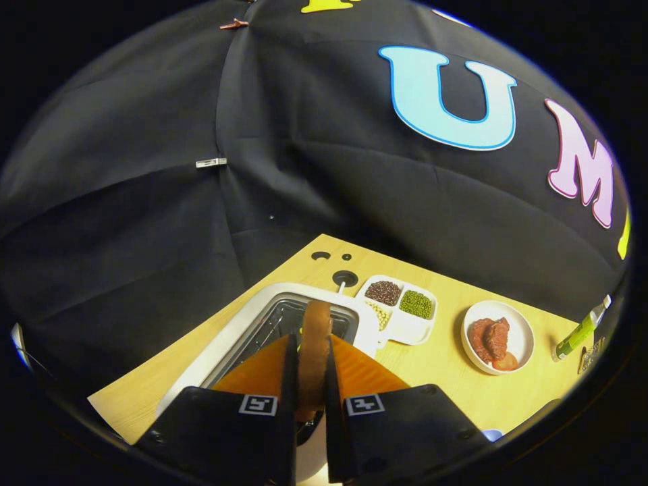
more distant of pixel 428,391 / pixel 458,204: Pixel 458,204.
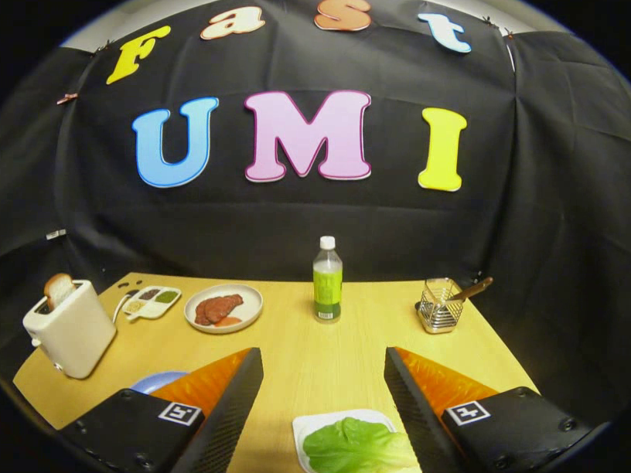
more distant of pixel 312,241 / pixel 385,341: Pixel 312,241.
